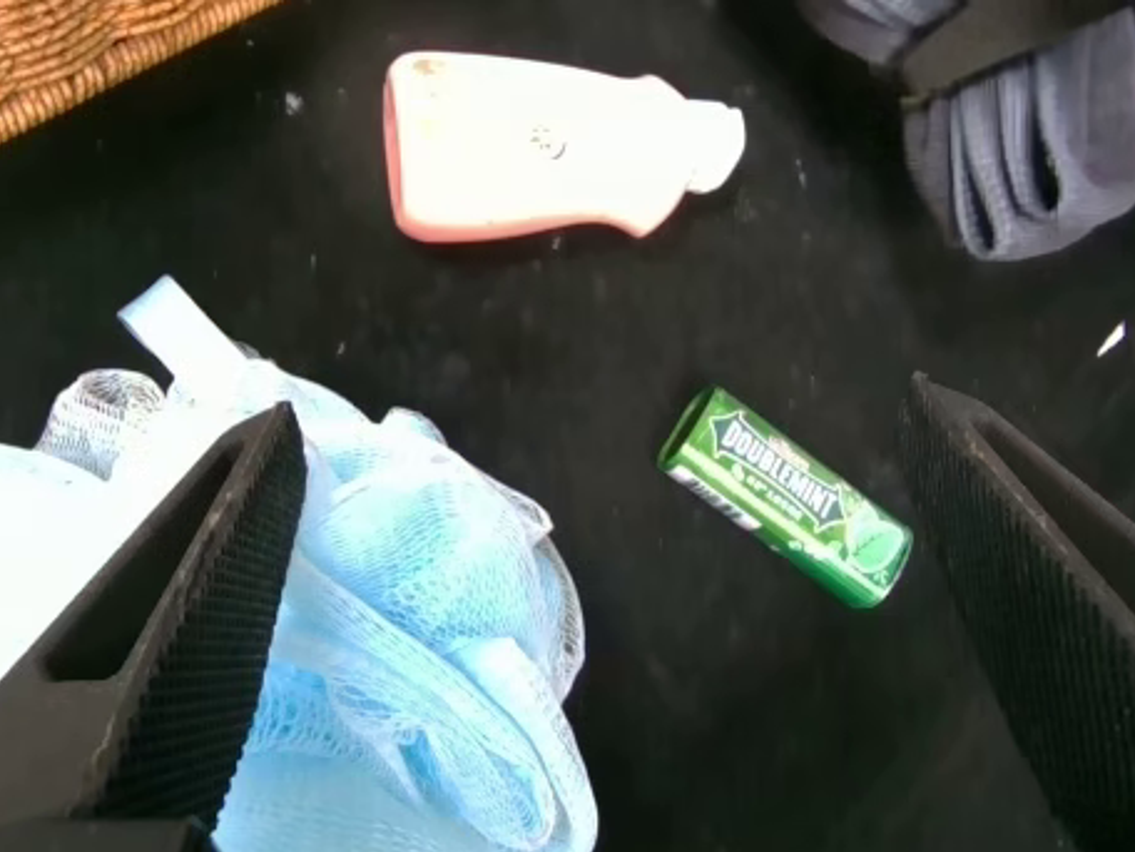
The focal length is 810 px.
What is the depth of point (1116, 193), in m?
0.234
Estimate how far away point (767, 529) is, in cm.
24.5
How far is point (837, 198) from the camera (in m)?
0.292
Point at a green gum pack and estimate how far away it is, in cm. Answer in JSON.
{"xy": [730, 457], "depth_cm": 24.1}
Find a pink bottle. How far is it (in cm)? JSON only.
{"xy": [531, 145], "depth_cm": 23.1}
